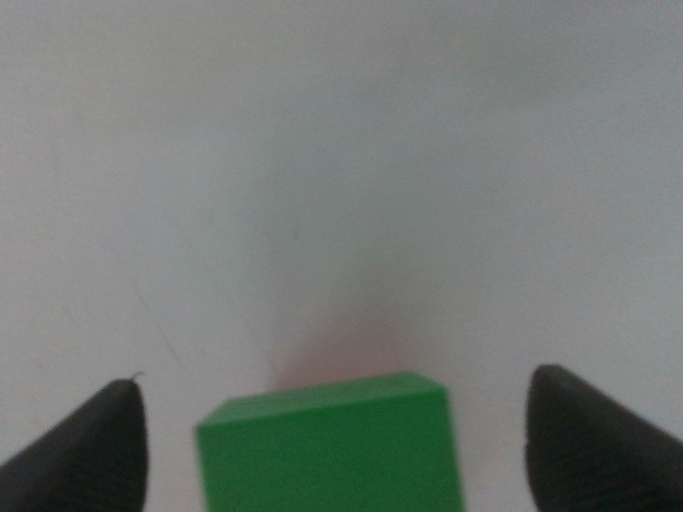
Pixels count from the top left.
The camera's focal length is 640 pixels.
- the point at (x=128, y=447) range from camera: 4.2 inches
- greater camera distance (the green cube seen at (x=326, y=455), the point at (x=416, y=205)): The point at (x=416, y=205)
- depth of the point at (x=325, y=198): 8.5 inches
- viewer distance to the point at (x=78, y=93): 8.5 inches
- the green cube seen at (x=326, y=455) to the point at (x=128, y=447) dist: 1.4 inches
